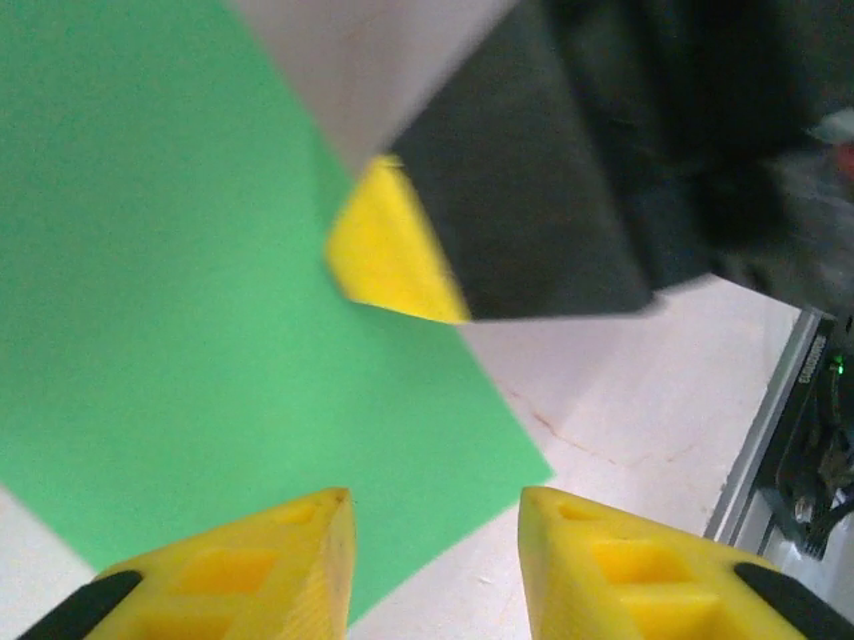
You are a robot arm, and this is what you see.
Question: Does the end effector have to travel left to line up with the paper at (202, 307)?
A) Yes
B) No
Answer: A)

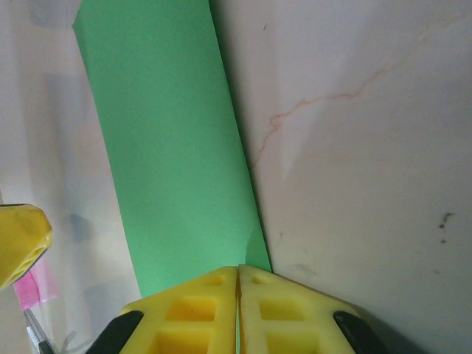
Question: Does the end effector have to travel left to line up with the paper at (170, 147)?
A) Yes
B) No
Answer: A)

